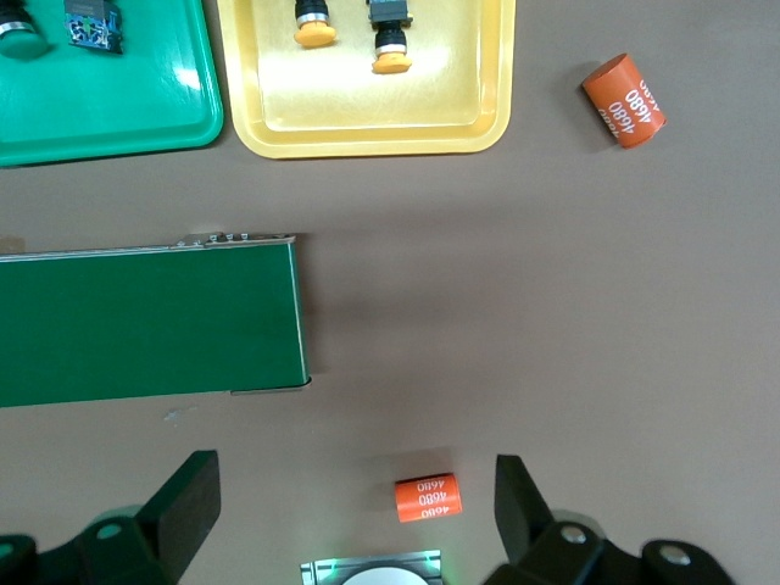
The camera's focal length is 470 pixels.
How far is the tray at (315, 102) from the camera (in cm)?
44.3
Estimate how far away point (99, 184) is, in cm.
47.7
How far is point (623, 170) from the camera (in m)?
0.51
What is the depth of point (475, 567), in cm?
68.0
